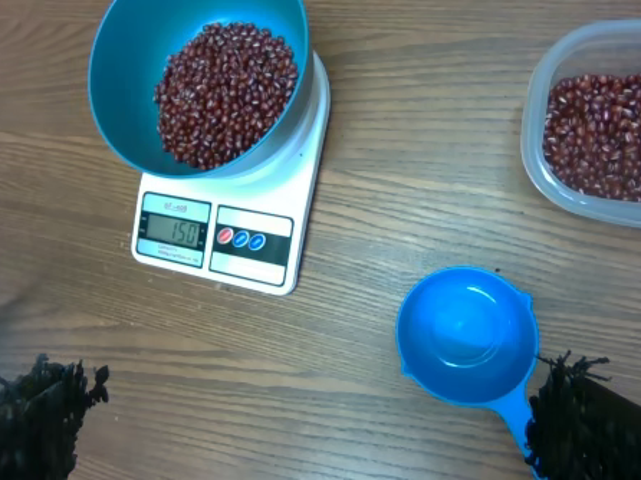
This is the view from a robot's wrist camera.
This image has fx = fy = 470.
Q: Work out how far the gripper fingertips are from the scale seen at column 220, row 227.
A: approximately 30.2 cm
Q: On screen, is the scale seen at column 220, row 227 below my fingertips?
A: no
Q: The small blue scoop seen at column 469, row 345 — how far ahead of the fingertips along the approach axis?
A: approximately 18.2 cm
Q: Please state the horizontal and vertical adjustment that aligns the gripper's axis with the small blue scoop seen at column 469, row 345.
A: right 10.3 cm, then down 13.9 cm
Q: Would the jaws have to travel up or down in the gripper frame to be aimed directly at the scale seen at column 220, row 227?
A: down
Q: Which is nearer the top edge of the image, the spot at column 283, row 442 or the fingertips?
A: the fingertips
